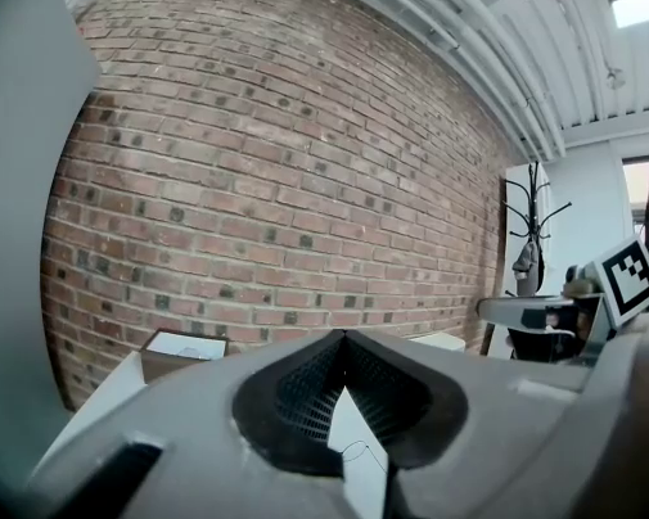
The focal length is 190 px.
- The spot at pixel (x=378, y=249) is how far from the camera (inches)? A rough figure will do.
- approx. 27 inches
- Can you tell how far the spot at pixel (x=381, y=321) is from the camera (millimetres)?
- approx. 709 millimetres
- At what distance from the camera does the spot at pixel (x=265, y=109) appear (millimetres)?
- approx. 481 millimetres
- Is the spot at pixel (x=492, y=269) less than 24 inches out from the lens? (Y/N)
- N
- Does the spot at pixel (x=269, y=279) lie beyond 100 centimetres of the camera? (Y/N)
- N
